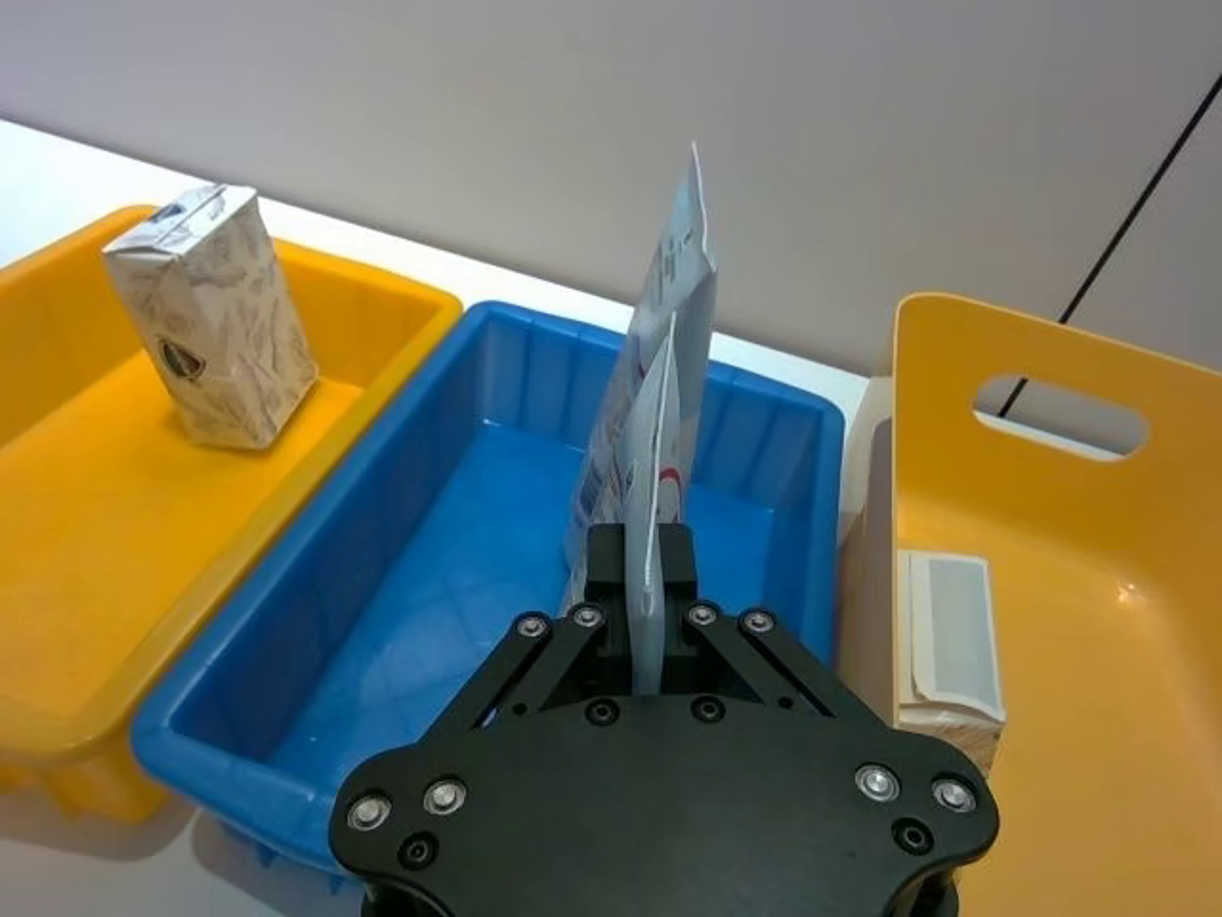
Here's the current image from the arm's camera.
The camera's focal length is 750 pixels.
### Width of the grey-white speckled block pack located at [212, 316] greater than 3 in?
nope

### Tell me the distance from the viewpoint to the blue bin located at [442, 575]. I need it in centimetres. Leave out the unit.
31.5

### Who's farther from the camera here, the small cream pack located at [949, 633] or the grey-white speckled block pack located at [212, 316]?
grey-white speckled block pack

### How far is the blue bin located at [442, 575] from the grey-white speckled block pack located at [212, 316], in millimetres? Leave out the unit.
137

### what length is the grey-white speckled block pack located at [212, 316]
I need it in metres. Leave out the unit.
0.104

